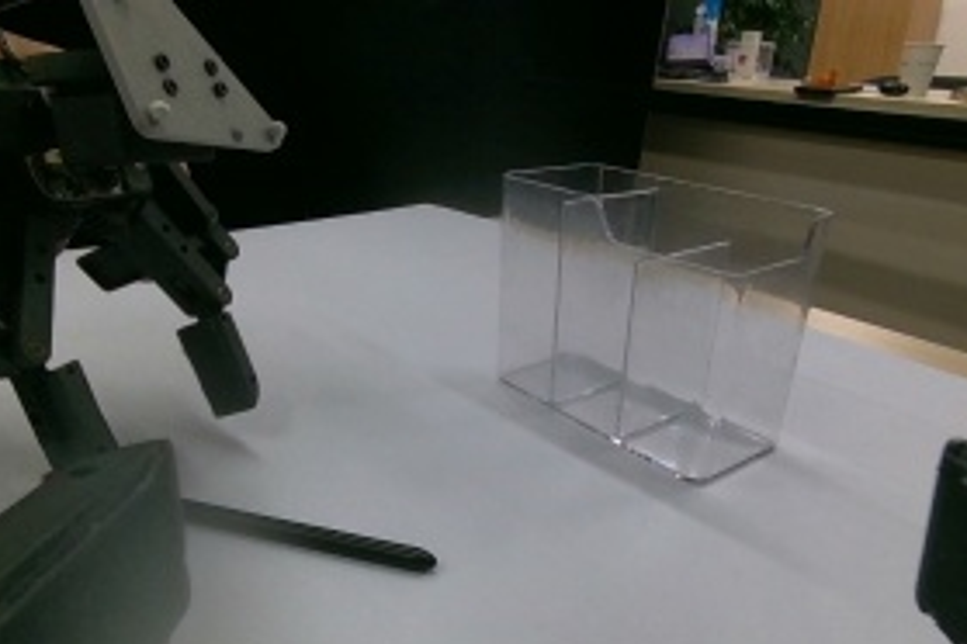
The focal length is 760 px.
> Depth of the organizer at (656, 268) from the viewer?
Roughly 27.6cm
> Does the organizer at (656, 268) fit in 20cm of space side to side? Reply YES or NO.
YES
